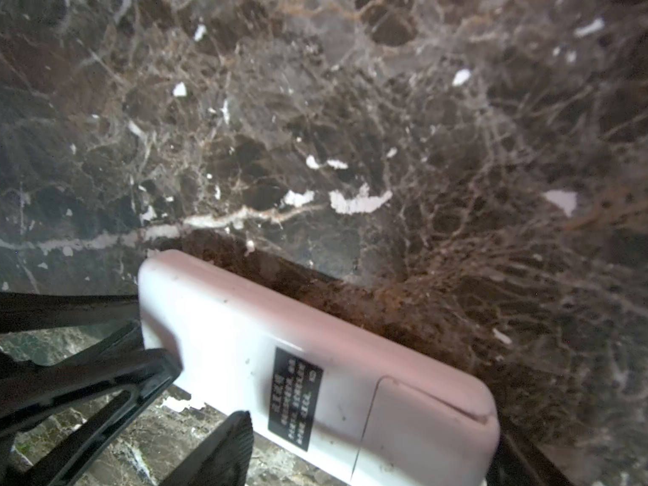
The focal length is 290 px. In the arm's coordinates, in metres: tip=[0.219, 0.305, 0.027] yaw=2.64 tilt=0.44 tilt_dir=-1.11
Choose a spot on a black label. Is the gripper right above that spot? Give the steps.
Black label: pixel (297, 376)
Spot straight below the gripper: (360, 427)
Offset right in the image ≈ -0.019 m
Offset up in the image ≈ 0.017 m
Image right, in the arm's axes = (cos(yaw), sin(yaw)) = (cos(2.64), sin(2.64)) = (-0.877, 0.481)
Image up, in the arm's axes = (-sin(yaw), cos(yaw)) = (-0.481, -0.877)
Move = offset right × image right + offset up × image up = -0.019 × (-0.877, 0.481) + 0.017 × (-0.481, -0.877) = (0.008, -0.024) m
Target = tip + move = (0.219, 0.305) + (0.008, -0.024) = (0.227, 0.281) m
Distance to move = √(0.008² + (-0.024)²) = 0.025 m
Lined up (within 0.02 m)? 0.025 ≥ 0.02, so no
